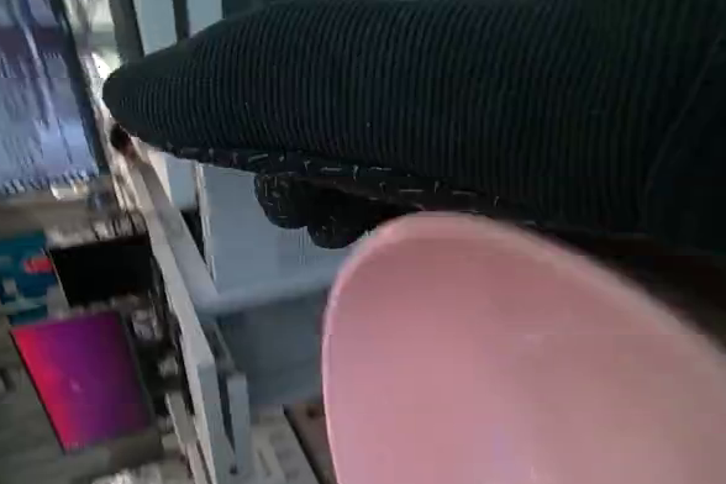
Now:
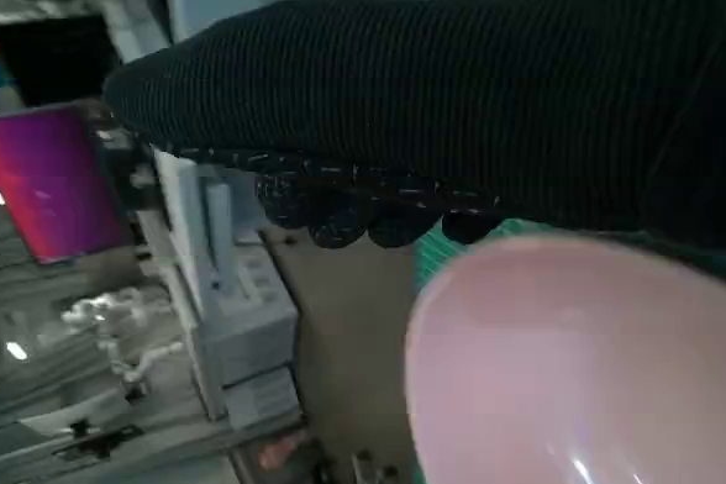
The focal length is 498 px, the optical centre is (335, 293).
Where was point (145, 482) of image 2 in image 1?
out of view
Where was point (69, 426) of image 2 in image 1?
out of view
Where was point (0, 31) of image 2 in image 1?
[61, 251]
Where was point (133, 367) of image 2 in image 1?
out of view
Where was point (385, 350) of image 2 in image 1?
out of view
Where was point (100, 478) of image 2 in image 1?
out of view
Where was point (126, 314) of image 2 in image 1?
out of view
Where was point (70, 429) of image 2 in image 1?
out of view
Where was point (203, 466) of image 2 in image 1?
out of view
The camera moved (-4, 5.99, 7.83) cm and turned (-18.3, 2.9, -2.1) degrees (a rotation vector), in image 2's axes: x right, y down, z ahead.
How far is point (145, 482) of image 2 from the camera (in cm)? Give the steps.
In image 1: out of view, so can't triangulate
Depth ≈ 420.8 cm
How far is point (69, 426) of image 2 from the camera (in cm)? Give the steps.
In image 1: out of view, so can't triangulate
Depth ≈ 325.9 cm
